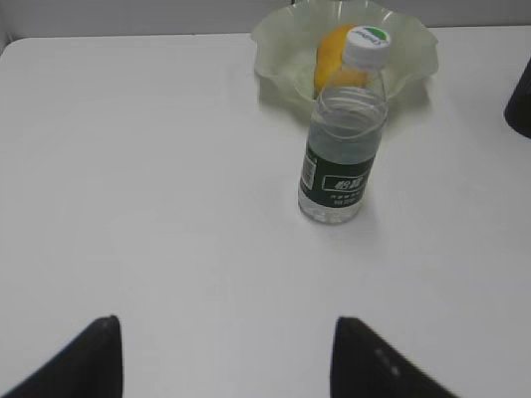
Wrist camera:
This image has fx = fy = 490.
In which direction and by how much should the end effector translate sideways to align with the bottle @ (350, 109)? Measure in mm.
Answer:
96 millimetres right.
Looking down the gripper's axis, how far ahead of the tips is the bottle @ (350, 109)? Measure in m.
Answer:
That'd be 0.269 metres.
